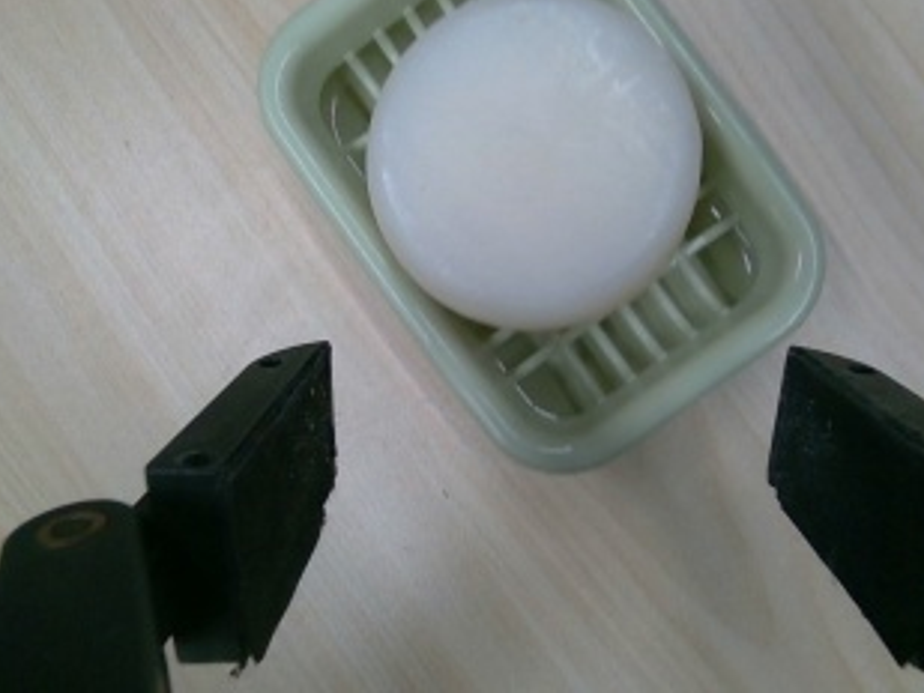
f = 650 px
For this image, determine the depth of the pale green tray. 15.8 centimeters
Does the white ball measure less than 8 centimeters from side to side? yes
Range to the white ball? 11.8 centimeters
